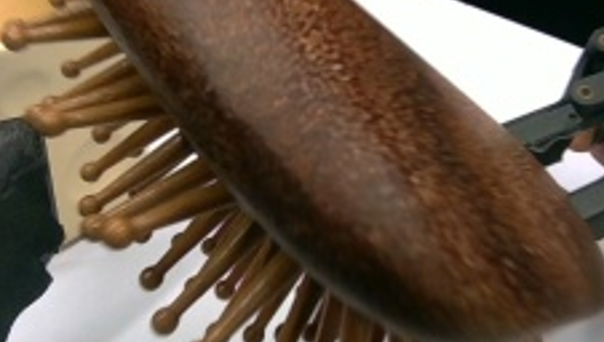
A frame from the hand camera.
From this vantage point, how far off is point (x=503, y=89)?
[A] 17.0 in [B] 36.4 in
A
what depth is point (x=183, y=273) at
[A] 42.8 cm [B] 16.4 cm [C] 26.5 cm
C
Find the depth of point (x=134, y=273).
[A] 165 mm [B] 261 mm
B
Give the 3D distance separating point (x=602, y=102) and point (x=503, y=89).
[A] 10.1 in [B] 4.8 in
A
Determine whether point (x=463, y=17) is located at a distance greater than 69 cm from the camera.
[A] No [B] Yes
A
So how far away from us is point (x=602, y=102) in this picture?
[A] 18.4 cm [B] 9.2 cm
A
